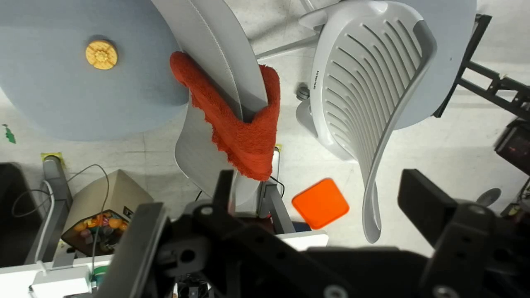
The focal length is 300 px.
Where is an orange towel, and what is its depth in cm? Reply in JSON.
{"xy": [248, 142], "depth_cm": 50.4}
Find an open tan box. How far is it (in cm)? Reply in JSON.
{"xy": [120, 188], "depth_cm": 143.7}
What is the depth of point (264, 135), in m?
0.498
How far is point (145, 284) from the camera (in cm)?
7.8
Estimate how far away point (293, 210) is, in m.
2.006
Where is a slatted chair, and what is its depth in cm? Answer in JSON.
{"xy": [360, 78], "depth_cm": 70.0}
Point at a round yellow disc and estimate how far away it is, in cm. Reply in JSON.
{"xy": [102, 54], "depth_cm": 76.1}
